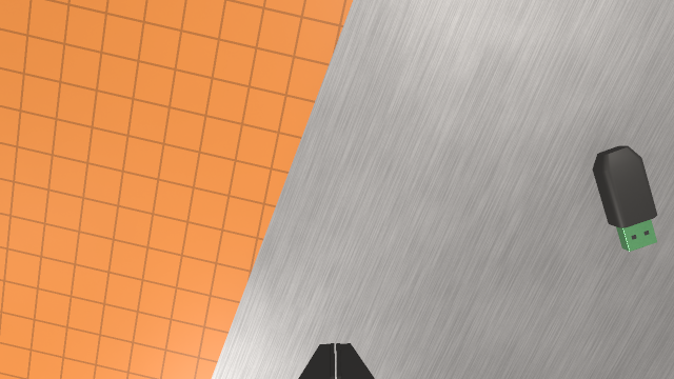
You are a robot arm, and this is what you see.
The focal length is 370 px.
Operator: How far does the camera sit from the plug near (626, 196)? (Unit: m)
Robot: roughly 0.153 m
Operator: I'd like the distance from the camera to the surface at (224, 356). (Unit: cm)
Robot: roughly 18.1 cm
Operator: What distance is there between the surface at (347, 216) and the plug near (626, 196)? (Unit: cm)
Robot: roughly 11.5 cm
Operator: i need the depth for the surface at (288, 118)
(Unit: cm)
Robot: roughly 16.4 cm
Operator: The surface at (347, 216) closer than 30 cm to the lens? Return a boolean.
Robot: true
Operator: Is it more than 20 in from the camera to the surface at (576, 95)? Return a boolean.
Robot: false
